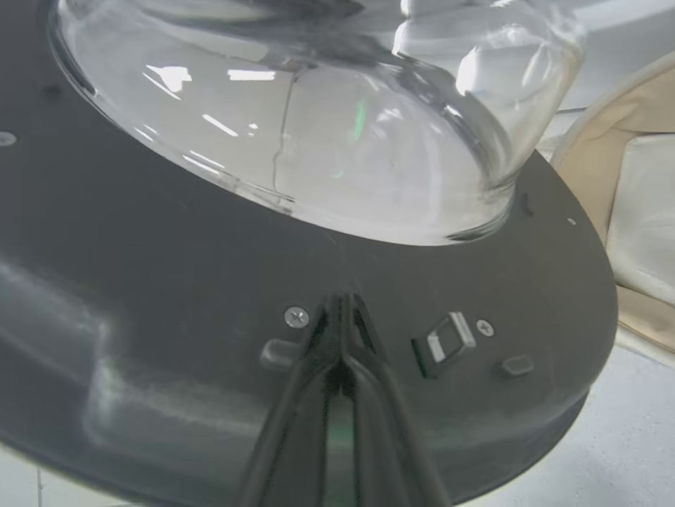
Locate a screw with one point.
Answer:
(297, 317)

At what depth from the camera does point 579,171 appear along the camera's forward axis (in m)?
0.381

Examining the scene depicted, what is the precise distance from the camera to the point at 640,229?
1.243ft

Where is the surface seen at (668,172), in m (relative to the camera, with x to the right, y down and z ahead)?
(0.354, -0.087, 0.352)

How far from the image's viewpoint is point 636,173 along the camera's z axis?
0.374 metres

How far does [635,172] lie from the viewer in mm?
373

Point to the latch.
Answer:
[446, 344]

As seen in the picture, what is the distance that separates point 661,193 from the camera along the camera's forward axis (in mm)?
367

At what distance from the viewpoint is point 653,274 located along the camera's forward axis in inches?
14.58

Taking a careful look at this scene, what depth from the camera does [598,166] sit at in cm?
37.9

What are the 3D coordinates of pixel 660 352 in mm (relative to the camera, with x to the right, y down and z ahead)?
(322, 99, 329)

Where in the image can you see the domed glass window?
(329,154)

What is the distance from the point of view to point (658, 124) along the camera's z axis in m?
0.320

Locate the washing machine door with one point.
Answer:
[105, 268]
